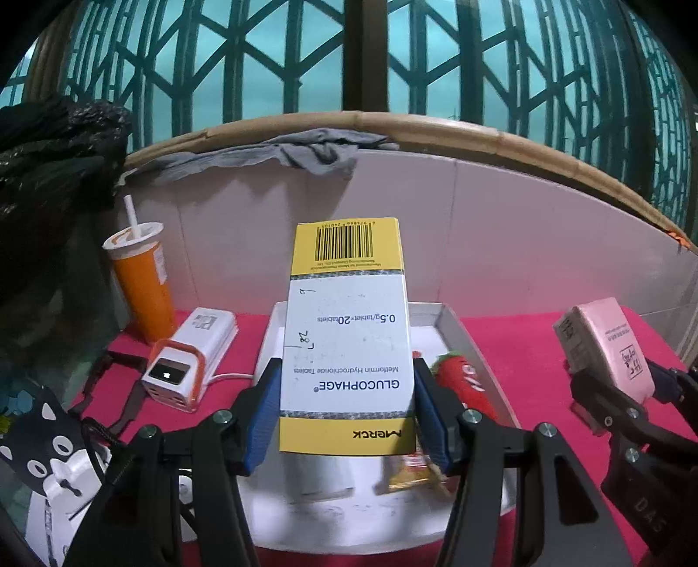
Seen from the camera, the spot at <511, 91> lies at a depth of 42 cm.
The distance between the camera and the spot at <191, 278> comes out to 38 cm.
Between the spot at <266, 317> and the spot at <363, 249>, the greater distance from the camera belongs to the spot at <266, 317>.
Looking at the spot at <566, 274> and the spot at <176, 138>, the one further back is the spot at <566, 274>.
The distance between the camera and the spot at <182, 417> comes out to 24 cm.
